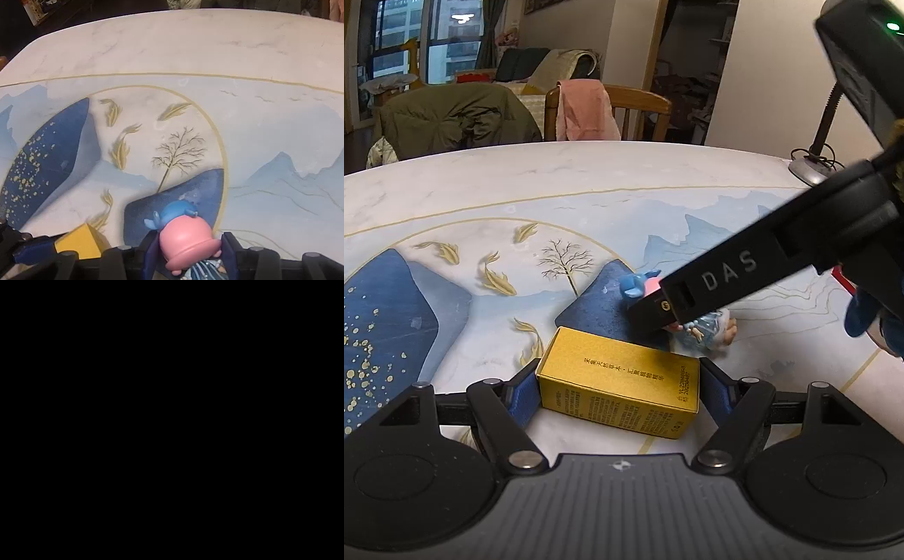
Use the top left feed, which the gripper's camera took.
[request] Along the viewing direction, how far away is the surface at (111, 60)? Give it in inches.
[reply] About 13.9 in.
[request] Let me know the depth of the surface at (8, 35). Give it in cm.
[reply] About 181.6 cm.
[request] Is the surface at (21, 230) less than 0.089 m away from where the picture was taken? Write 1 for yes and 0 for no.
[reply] 0
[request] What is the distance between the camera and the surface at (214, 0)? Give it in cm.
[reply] About 97.4 cm.
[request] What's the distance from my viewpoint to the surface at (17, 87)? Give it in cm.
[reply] About 40.4 cm.
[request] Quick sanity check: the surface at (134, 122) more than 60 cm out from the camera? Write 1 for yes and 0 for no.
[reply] 0
